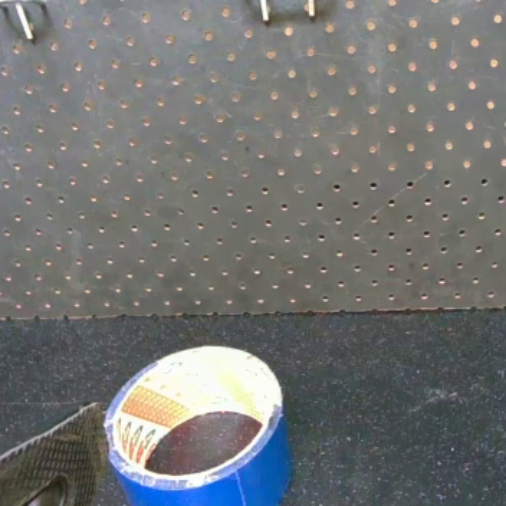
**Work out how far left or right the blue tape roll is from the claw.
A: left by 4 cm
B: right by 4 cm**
A

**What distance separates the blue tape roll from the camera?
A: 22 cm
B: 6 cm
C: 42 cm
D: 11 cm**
A

